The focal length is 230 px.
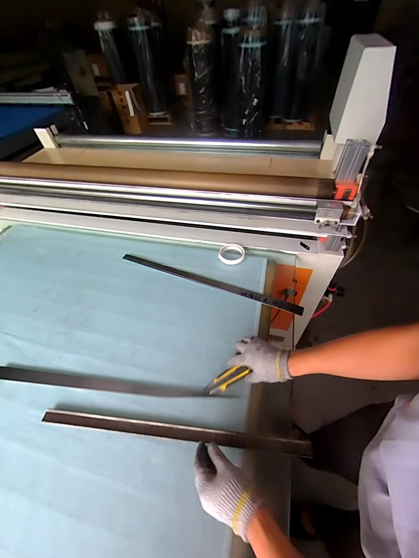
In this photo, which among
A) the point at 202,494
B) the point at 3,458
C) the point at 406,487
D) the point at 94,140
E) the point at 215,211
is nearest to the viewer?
the point at 406,487

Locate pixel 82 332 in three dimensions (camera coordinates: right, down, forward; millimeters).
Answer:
(-373, 159, 676)

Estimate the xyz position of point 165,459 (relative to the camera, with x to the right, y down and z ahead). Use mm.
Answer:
(-91, 373, 466)

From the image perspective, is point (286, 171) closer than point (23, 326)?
No

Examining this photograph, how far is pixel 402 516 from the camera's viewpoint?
0.885 ft

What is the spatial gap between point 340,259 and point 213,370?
57.6cm

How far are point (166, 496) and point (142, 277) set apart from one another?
1.911 ft

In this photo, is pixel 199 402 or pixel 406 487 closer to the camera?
pixel 406 487

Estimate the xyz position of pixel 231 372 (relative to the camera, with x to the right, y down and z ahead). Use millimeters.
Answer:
(53, 221, 532)

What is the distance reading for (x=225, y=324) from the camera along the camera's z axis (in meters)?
0.672

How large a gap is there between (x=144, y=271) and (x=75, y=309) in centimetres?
24.7

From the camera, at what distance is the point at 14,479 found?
1.509ft

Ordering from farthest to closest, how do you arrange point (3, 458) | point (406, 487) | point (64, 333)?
point (64, 333) → point (3, 458) → point (406, 487)

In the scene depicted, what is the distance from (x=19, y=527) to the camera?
0.413 metres

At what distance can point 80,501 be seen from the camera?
429mm

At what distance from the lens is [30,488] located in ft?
1.475

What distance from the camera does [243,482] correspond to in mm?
342

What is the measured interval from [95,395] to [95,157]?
4.743 feet

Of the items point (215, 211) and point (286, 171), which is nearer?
point (215, 211)

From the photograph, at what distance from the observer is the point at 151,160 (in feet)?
4.548

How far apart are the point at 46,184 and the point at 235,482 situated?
3.728 ft

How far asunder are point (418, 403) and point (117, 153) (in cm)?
165.4

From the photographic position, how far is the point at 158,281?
0.783 meters
